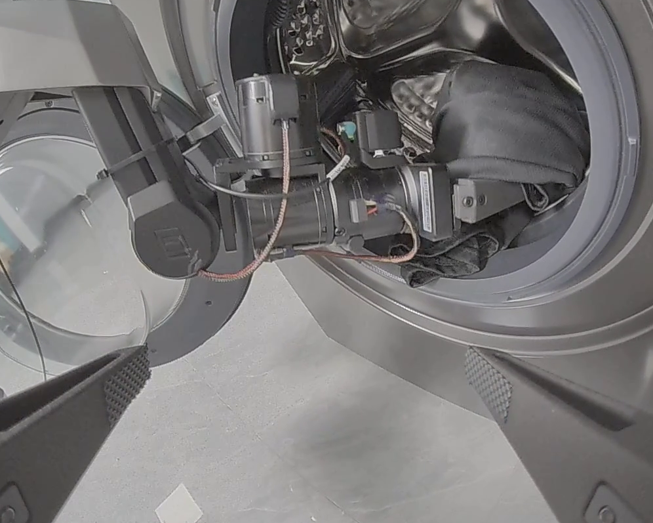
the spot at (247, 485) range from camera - 55.7 cm
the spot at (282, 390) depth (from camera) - 68.4 cm
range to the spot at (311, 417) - 61.8 cm
